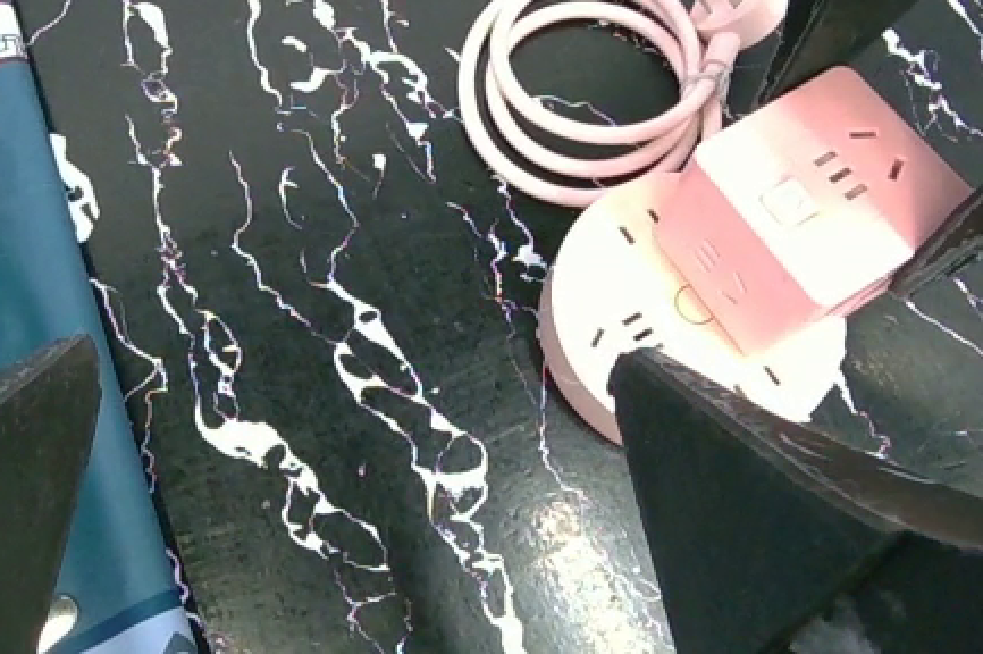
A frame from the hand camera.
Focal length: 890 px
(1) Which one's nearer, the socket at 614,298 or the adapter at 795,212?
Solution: the adapter
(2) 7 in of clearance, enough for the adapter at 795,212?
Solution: yep
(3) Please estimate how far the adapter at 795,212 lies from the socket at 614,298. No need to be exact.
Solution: 0.07 m
